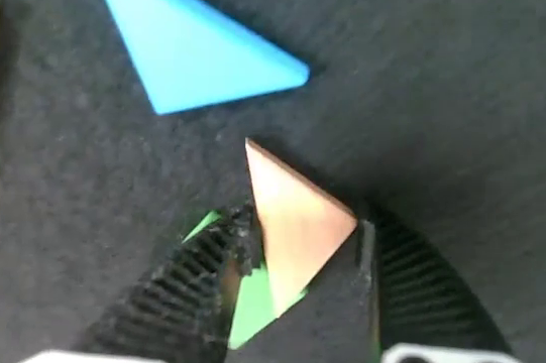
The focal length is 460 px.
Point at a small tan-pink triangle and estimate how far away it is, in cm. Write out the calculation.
Position in the image: (294, 215)
Edge pixels: (262, 227), (349, 211)
Span in the image = √((349 - 262)² + (227 - 211)²) = 88 px
Physical span ≈ 2.4 cm
Depth = focal length × physical span / span in the image = 460 × 2.4 / 88 = 12.5 cm
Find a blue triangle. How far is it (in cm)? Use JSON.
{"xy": [188, 43], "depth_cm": 9.7}
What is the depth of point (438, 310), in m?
0.09
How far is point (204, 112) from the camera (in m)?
0.11
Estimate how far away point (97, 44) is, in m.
0.10
